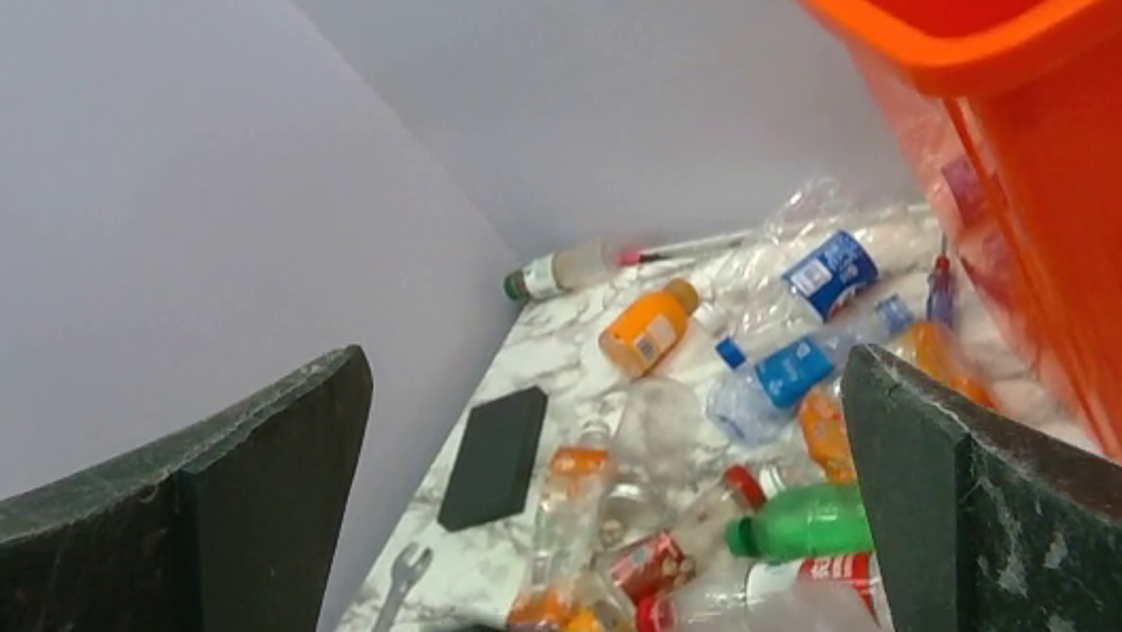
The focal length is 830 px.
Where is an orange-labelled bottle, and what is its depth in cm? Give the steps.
Position in the image: (643, 334)
Edge pixels: (614, 364), (691, 287)
Size in the image = √((691 - 614)² + (364 - 287)²) = 109 px
True size ≈ 12.1 cm
Distance from the camera = focal length · true size / size in the image = 830 · 12.1 / 109 = 92.1 cm
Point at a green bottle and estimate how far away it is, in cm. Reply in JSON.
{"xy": [819, 520], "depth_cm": 60.4}
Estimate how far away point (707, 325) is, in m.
0.879
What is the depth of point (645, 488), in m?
0.723
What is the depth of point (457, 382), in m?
1.111
